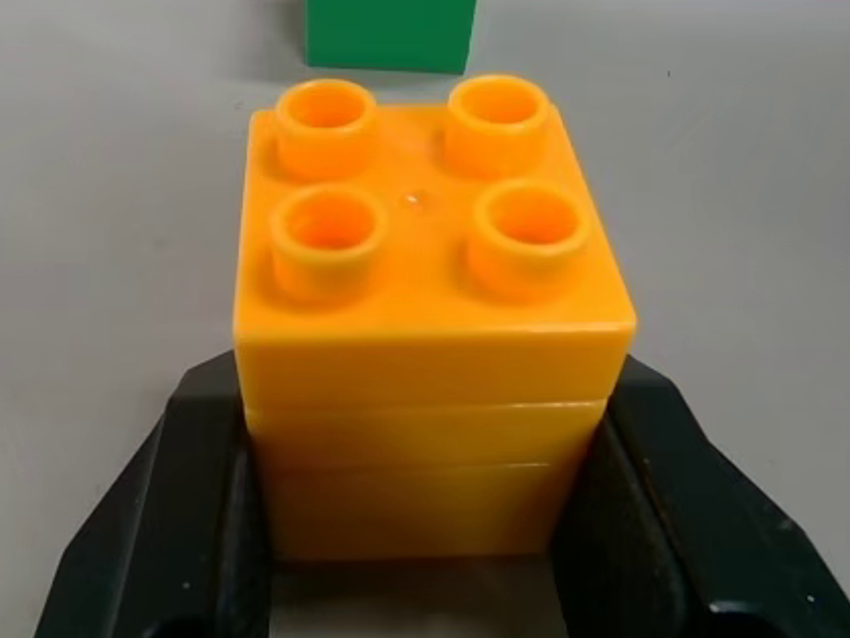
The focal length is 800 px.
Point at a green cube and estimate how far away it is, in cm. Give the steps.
Pixel: (365, 23)
Edges: (306, 20), (469, 26)
Size in pixels = √((469 − 306)² + (26 − 20)²) = 163 px
Real size ≈ 3.0 cm
Depth = focal length × real size ÷ size in pixels = 800 × 3.0 ÷ 163 = 14.7 cm
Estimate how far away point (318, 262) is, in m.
0.065
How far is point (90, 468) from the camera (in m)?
0.096
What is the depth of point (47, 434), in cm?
10.0
